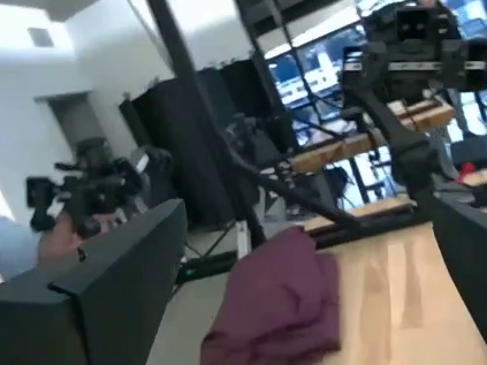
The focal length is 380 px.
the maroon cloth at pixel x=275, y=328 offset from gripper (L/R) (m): left by 0.02
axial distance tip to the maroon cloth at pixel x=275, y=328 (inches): 11
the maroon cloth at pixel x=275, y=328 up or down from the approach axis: down
